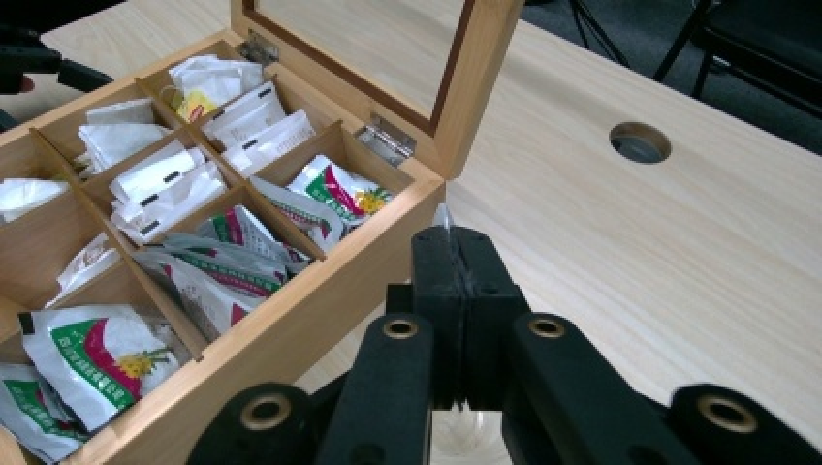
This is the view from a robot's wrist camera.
In image terms, the vertical direction the thin packet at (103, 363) must move to reach the box at (369, 121) is up.
Moving the thin packet over to the box at (369, 121) requires a horizontal shift in the frame to the right.
